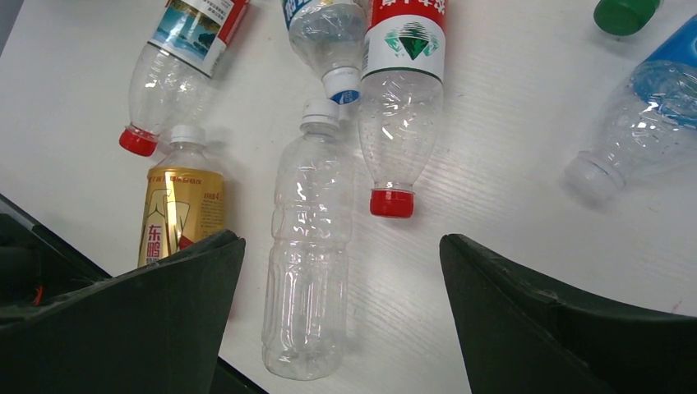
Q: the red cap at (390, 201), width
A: about 0.8 inches
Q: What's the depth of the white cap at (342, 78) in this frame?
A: about 10.9 inches
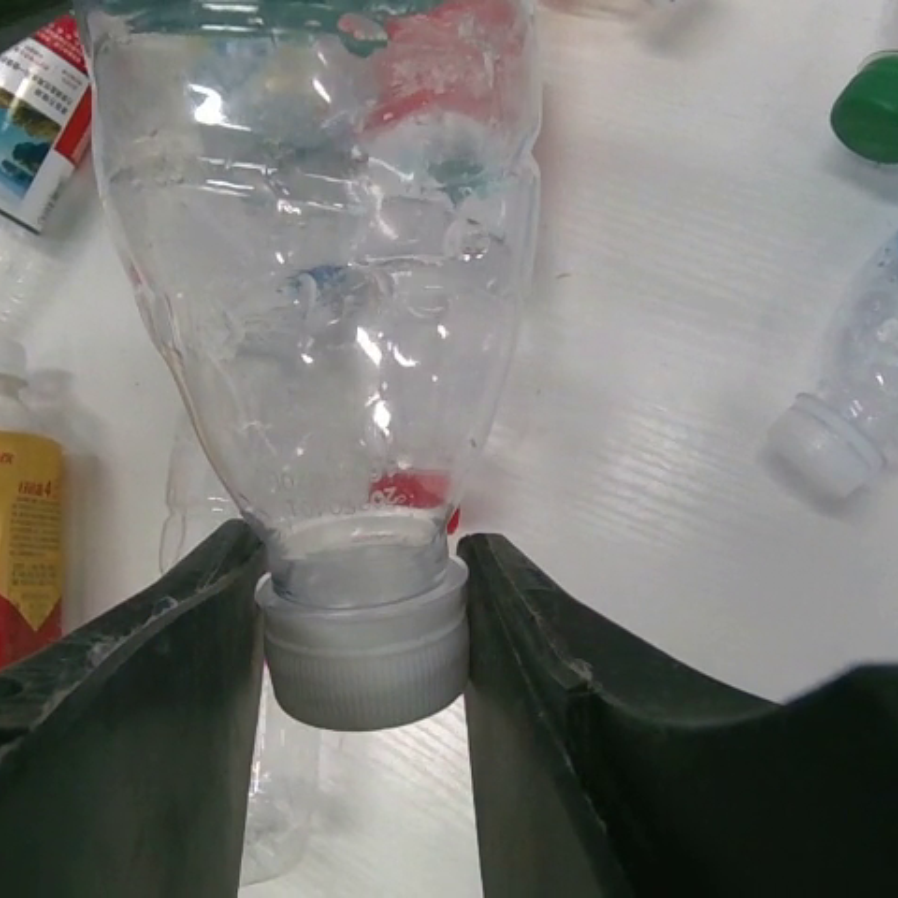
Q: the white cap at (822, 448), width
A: about 1.2 inches
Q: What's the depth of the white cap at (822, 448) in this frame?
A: about 9.6 inches
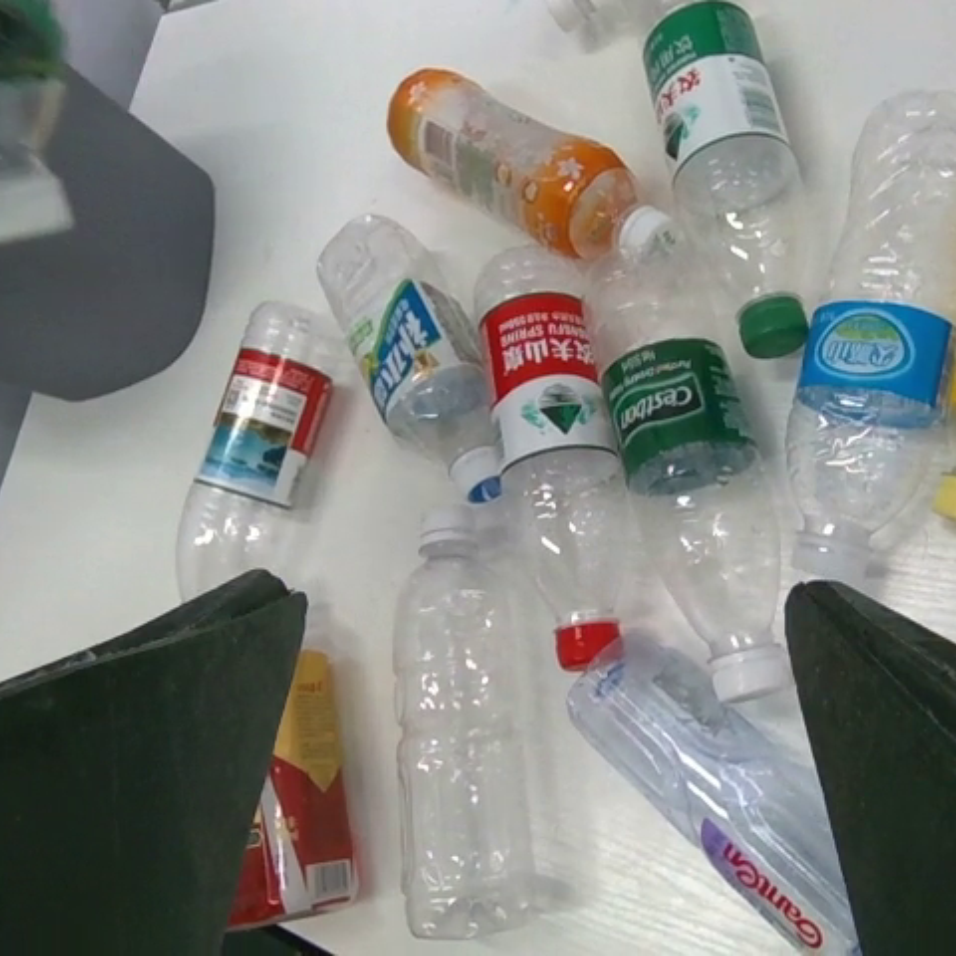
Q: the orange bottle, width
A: about 2.2 inches
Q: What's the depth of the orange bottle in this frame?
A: about 18.4 inches
